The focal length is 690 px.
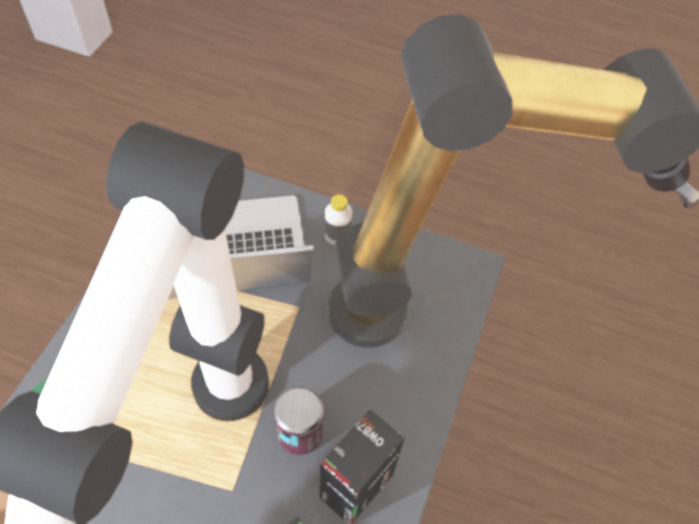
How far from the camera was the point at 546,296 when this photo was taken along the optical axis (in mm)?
2297

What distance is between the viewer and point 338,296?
1.253 m

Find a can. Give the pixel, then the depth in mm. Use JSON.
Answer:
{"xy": [299, 420], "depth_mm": 1042}

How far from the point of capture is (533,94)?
2.669 ft

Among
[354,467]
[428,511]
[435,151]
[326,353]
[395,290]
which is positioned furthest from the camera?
[428,511]

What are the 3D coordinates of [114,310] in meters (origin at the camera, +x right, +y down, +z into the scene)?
(-0.228, 0.047, 0.676)

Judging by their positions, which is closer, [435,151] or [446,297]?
[435,151]

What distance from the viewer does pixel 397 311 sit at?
4.069ft

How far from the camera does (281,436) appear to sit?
1082 mm

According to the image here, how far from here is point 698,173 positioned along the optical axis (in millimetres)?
2636

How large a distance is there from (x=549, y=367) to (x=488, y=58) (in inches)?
60.91

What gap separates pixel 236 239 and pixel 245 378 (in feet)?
1.080

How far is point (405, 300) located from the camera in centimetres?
113.5

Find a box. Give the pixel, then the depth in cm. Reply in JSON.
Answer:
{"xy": [359, 466], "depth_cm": 94.2}

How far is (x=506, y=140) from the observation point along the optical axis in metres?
2.687

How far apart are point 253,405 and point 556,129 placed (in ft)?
2.097

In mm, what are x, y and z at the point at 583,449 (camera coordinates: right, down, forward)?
(685, 548, 2011)

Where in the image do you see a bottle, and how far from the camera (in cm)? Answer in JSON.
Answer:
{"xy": [336, 217], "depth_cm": 129.2}

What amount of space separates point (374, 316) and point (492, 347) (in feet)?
3.659

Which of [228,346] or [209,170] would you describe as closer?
[209,170]
